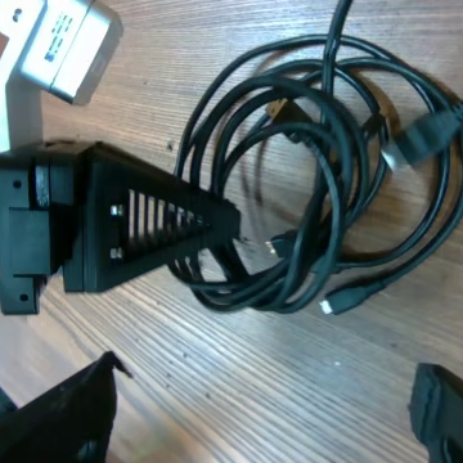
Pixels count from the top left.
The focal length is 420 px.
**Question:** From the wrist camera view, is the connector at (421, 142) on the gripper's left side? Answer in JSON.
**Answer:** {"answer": false}

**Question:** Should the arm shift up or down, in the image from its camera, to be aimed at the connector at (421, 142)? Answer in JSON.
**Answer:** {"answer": "up"}

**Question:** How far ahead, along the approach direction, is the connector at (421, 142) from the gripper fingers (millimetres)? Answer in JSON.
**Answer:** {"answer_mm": 142}

